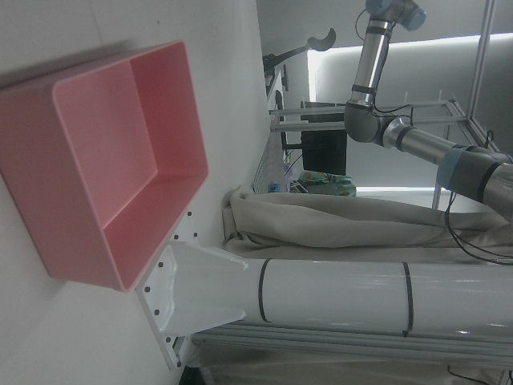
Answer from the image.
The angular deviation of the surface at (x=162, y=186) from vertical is 2°.
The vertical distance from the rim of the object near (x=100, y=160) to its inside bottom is 0.099 m.
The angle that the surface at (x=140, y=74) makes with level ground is 89°.
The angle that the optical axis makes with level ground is 13°.
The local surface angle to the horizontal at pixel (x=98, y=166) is 0°.
